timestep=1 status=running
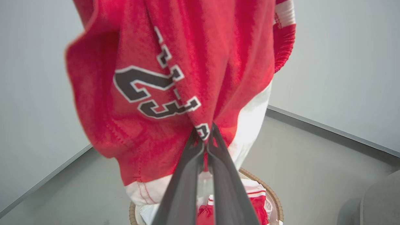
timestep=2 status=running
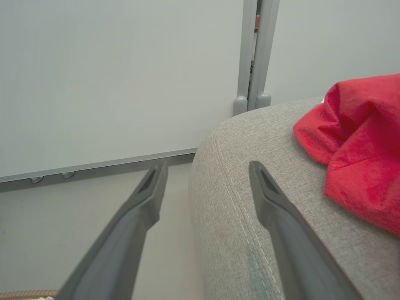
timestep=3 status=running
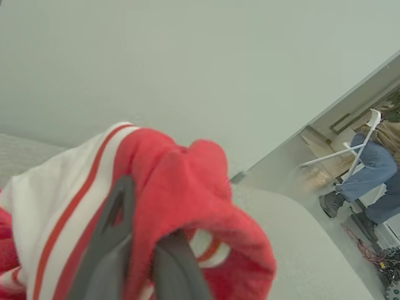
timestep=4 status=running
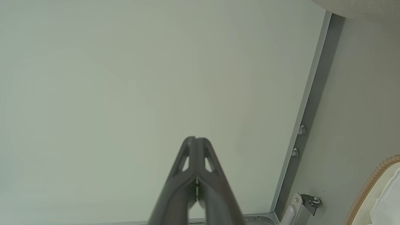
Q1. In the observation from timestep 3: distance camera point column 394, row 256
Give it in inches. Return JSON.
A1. {"estimate_in": 104.5}

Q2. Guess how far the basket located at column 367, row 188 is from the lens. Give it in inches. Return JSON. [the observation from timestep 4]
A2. {"estimate_in": 15.2}

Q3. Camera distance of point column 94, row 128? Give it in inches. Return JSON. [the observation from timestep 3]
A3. {"estimate_in": 27.6}

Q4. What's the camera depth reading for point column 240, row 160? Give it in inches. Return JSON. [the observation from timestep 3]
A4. {"estimate_in": 44.3}

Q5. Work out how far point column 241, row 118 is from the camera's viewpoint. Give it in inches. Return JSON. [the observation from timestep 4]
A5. {"estimate_in": 27.9}

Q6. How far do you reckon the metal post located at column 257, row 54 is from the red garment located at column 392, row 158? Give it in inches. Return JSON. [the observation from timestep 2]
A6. {"estimate_in": 17.1}

